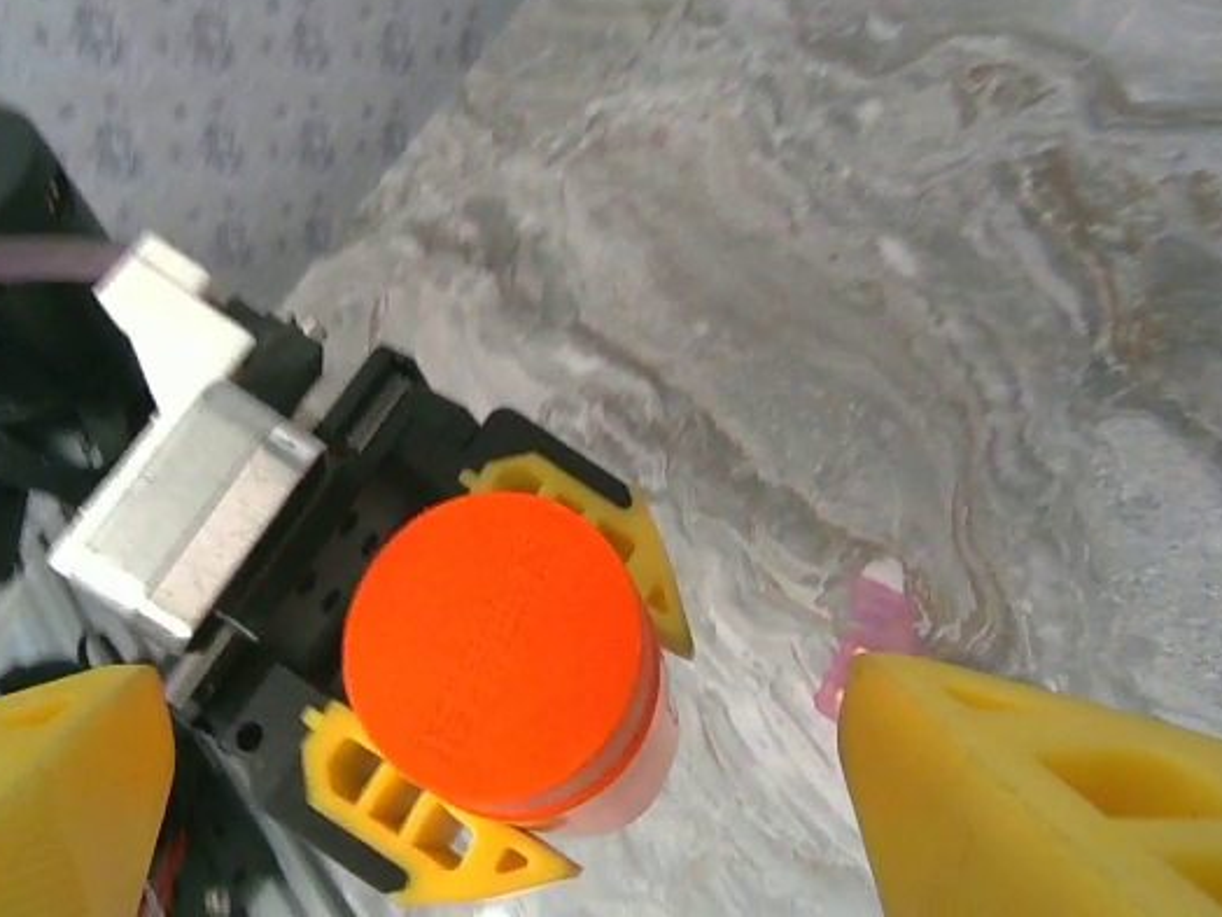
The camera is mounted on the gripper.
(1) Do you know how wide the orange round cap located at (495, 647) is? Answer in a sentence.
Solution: Width-wise, the orange round cap located at (495, 647) comes in at 4.7 cm.
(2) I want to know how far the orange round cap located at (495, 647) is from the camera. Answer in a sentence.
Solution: By my estimate, the orange round cap located at (495, 647) is 14.2 cm from the camera.
